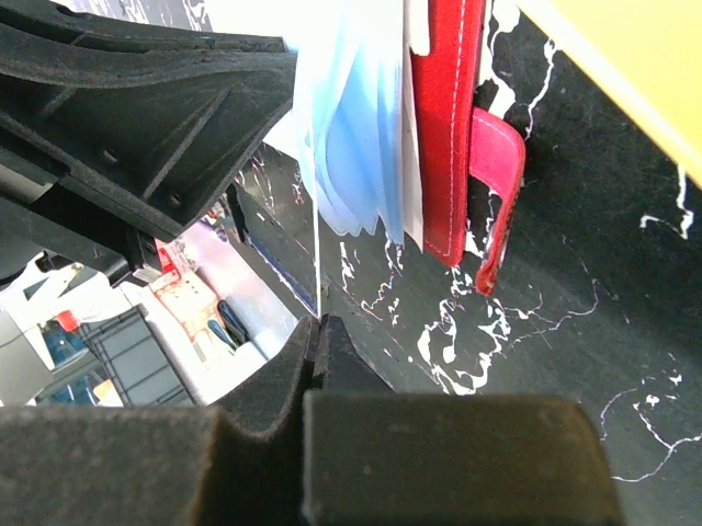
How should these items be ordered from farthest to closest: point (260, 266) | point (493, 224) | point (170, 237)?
1. point (260, 266)
2. point (170, 237)
3. point (493, 224)

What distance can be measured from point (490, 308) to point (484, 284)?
0.07 metres

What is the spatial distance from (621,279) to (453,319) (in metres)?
0.09

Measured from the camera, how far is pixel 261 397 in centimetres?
7.9

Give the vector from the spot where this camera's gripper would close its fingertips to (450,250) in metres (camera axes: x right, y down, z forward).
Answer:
(0.045, -0.024, 0.022)

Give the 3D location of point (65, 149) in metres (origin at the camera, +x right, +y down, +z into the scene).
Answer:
(-0.083, -0.033, 0.137)

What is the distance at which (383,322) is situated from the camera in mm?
269

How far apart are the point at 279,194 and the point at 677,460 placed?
0.24 meters

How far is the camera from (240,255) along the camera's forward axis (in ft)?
1.61

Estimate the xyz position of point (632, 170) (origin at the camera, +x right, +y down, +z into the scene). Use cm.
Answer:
(6.2, -2.0, 10.5)

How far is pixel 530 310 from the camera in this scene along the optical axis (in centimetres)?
15.9

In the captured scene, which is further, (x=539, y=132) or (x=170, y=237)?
(x=170, y=237)

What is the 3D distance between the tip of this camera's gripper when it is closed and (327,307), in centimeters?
19.2

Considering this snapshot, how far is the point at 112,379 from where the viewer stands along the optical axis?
8.057 feet

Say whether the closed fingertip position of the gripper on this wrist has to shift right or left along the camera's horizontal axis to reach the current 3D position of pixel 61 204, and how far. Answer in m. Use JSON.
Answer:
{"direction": "left", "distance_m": 0.083}

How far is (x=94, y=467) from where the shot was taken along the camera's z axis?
30 mm

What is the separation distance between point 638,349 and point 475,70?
0.09m

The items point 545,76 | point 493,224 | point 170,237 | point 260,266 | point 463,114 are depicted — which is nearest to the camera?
point 545,76

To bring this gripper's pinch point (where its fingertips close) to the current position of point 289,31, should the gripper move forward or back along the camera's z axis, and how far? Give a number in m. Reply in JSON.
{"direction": "forward", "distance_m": 0.023}

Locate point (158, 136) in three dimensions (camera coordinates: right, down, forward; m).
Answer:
(-0.066, -0.043, 0.162)

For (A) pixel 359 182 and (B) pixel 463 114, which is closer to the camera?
(B) pixel 463 114

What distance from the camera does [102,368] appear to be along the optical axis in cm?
269.0

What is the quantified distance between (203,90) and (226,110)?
11 millimetres

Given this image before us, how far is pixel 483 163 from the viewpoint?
13.8cm

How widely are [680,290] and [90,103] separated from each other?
168 millimetres

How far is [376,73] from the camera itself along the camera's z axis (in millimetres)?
137
